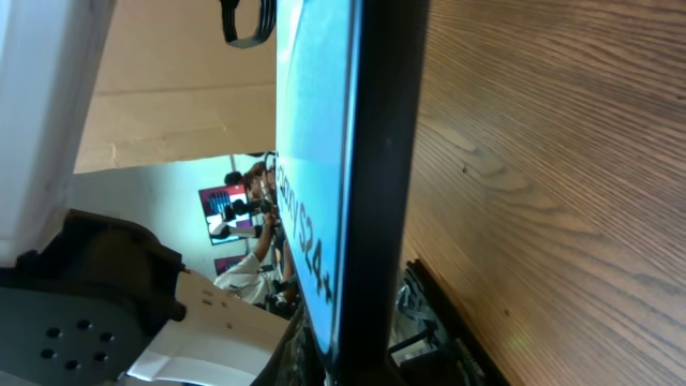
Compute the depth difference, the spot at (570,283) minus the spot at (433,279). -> -0.191 m
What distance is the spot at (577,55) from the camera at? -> 0.226 m
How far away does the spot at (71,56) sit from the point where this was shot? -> 0.156 m
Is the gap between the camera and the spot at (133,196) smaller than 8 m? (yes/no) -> yes
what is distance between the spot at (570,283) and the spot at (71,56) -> 0.336 m
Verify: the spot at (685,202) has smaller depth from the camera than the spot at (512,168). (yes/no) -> yes
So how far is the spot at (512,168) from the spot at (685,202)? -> 0.118 m
